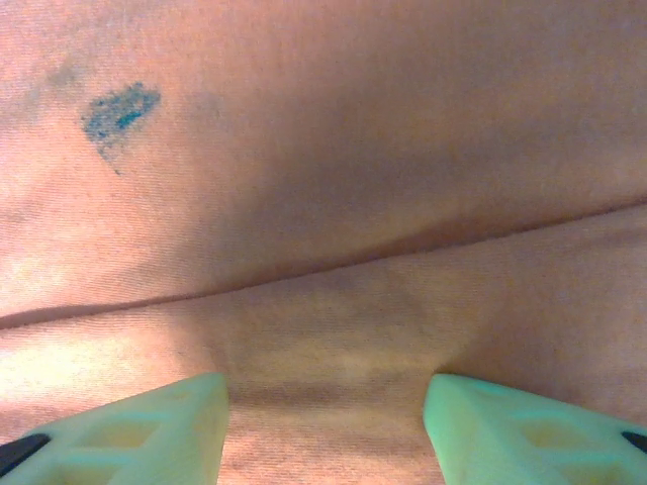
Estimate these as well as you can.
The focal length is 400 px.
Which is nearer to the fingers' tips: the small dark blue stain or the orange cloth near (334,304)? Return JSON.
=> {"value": "orange cloth"}
